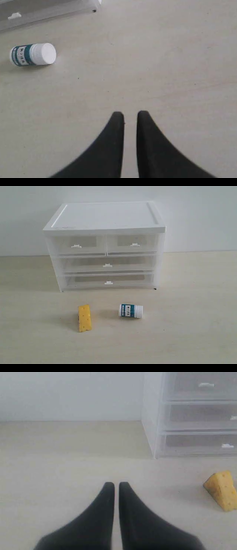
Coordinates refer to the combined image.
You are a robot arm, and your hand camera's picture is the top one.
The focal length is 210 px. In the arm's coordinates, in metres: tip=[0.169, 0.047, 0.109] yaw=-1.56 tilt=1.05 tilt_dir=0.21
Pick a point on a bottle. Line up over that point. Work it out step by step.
Bottle: pixel (32, 55)
Going straight down, the gripper lands at: (168, 175)
Error right in the picture ≈ -0.200 m
Error up in the picture ≈ 0.186 m
Picture right, in the arm's axes = (cos(yaw), sin(yaw)) = (cos(-1.56), sin(-1.56)) = (0.011, -1.000)
Picture up, in the arm's axes = (-sin(yaw), cos(yaw)) = (1.000, 0.011)
Move = error right × picture right + error up × picture up = -0.200 × (0.011, -1.000) + 0.186 × (1.000, 0.011) = (0.184, 0.202) m
New position = tip + move = (0.169, 0.047) + (0.184, 0.202) = (0.353, 0.249) m
Length of the move = √(0.184² + 0.202²) = 0.273 m
Already lined up (within 0.02 m)? 0.273 ≥ 0.02, so no
